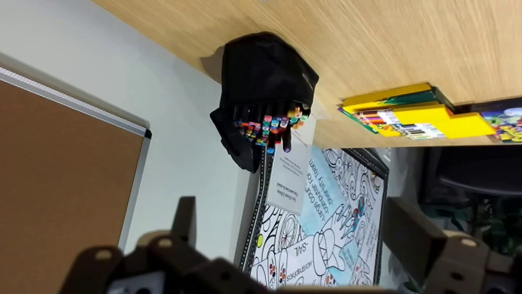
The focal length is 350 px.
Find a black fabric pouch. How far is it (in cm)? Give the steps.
Location: (269, 77)
Endpoints: (218, 132), (294, 49)
Apparent size = √((294 - 218)² + (132 - 49)²) = 113 px
Actual size ≈ 21.1 cm
Distance from the camera = focal length × actual size / apparent size = 350 × 21.1 / 113 = 65.4 cm
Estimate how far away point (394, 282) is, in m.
2.093
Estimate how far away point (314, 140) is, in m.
1.184
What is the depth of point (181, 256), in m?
0.108
